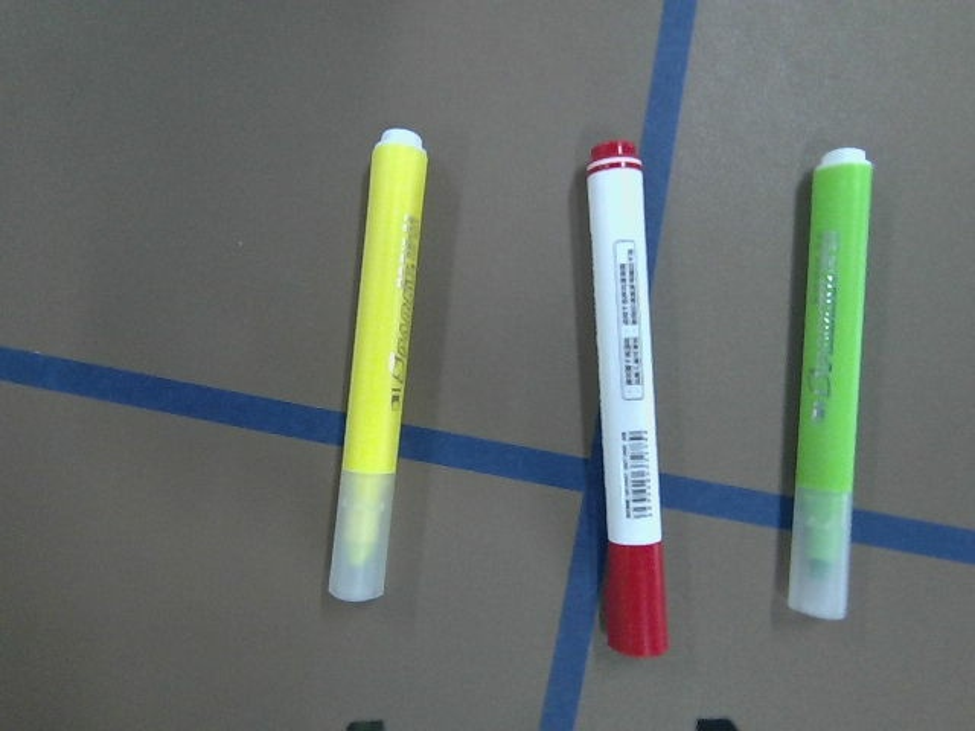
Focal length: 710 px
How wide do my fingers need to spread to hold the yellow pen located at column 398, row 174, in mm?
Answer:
Maybe 15 millimeters.
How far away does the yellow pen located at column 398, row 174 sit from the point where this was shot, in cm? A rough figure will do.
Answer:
Looks like 20 centimeters.
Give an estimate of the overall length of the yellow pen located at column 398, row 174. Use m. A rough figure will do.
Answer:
About 0.13 meters.
